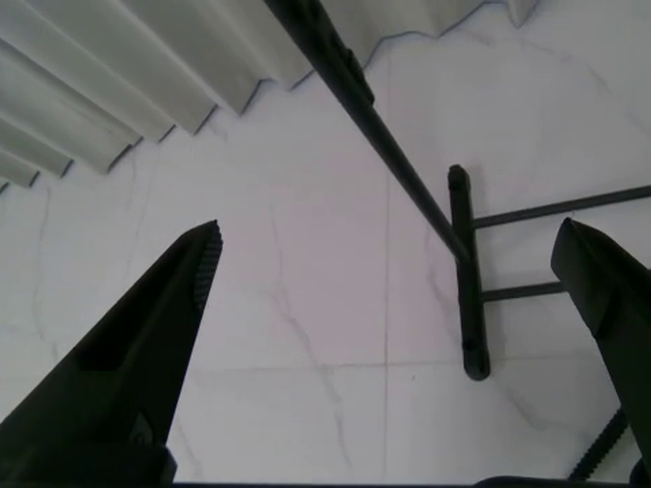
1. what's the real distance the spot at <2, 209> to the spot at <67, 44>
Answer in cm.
97.9 cm
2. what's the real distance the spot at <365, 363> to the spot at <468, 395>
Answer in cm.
19.9 cm
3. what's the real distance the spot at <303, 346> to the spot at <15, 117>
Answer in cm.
115.5 cm
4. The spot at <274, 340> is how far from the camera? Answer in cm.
95.3 cm
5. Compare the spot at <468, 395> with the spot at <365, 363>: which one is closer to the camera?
The spot at <468, 395>
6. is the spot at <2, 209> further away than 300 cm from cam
No
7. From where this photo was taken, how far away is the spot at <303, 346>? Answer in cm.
91.4 cm
